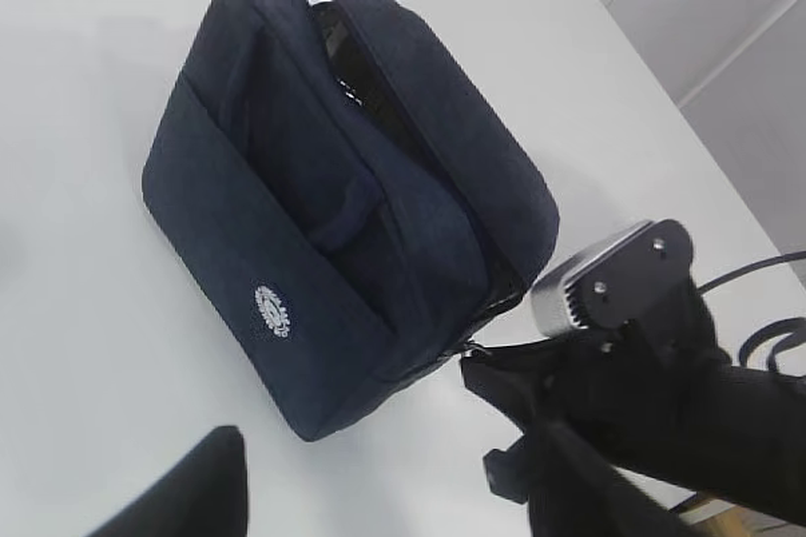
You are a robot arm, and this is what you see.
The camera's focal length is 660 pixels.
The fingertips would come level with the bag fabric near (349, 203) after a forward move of 19.4 centimetres.
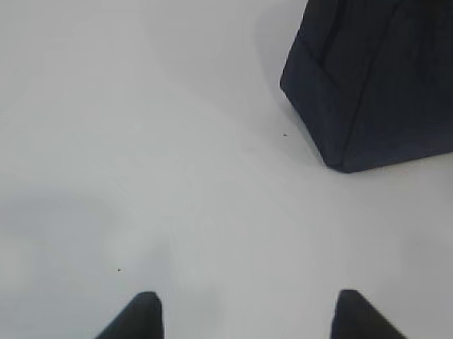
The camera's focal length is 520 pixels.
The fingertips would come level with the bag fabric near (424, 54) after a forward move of 28.1 centimetres.
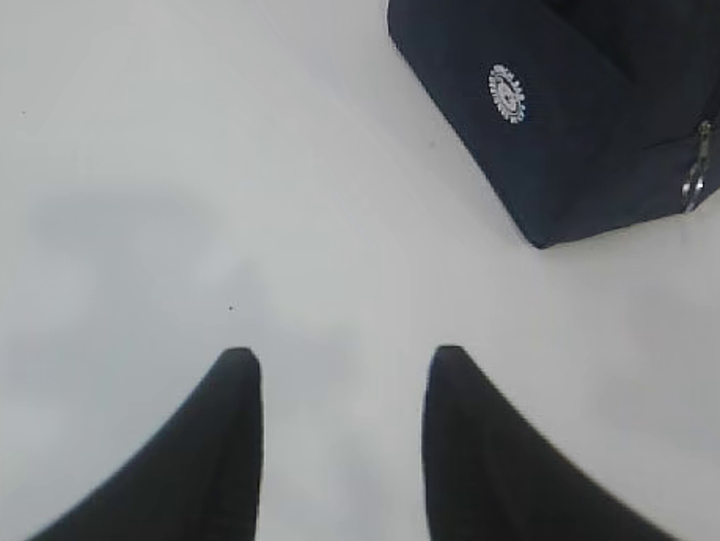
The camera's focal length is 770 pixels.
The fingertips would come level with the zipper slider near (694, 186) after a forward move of 23.5 centimetres.
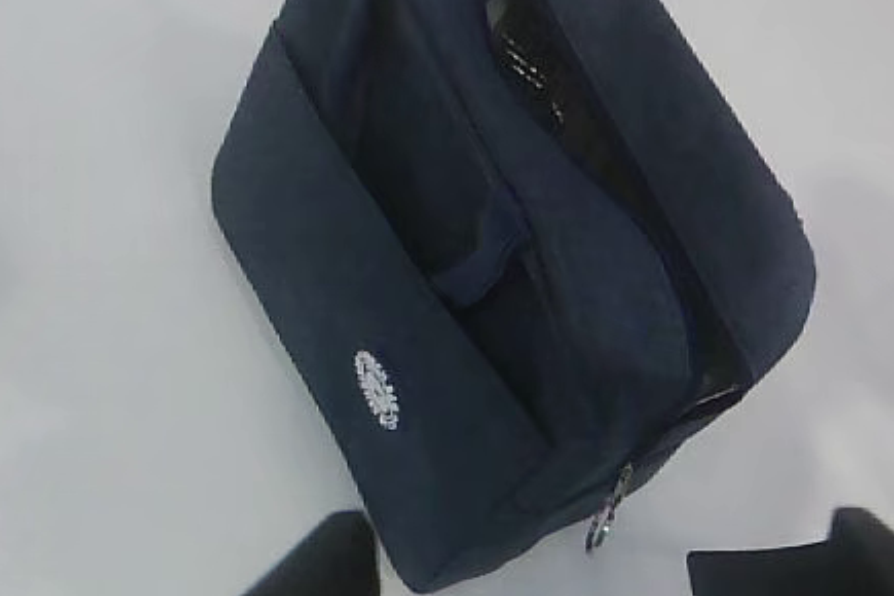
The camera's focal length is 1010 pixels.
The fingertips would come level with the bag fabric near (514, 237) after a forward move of 19.0 centimetres.
